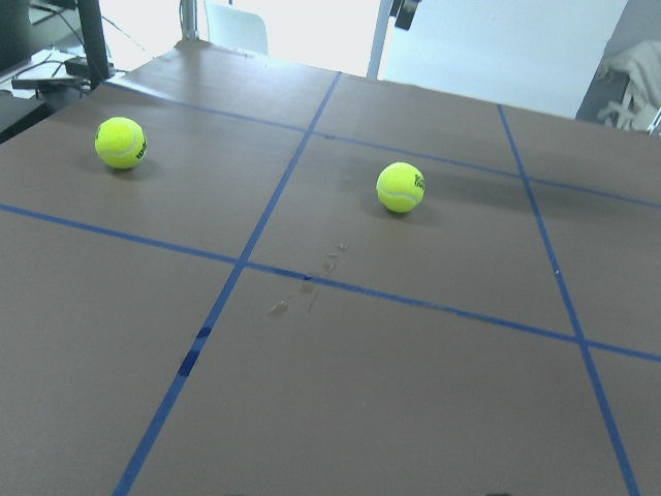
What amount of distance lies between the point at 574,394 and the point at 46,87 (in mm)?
1108

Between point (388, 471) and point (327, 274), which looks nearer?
point (388, 471)

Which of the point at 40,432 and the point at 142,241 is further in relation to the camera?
the point at 142,241

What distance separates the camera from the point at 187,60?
109.4cm

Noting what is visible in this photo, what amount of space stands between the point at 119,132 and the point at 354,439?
506 mm

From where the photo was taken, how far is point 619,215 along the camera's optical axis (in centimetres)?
81.4

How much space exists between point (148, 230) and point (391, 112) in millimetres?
637

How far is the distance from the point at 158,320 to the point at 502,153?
745 mm

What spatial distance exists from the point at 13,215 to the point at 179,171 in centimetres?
21.9

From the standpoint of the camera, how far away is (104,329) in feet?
1.486

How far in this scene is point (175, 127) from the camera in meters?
0.814

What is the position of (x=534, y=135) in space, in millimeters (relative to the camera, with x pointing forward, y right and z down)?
(1057, 449, -252)

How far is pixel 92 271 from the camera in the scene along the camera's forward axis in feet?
1.680

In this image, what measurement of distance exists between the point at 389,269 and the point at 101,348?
330 millimetres

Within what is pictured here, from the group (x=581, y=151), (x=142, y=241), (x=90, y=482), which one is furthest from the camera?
(x=581, y=151)

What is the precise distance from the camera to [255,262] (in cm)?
56.5

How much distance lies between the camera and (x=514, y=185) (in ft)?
2.759

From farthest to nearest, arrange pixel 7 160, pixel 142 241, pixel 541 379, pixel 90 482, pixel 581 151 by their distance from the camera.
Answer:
pixel 581 151, pixel 7 160, pixel 142 241, pixel 541 379, pixel 90 482

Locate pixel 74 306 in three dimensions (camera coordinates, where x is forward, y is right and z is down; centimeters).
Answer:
(46.9, -25.1, 5.5)

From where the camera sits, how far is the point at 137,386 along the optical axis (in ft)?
1.342

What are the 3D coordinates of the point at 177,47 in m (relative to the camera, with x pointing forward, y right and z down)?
(1.156, -0.370, -0.490)

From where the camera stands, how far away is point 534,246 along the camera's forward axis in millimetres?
692

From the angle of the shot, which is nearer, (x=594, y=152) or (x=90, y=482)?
(x=90, y=482)
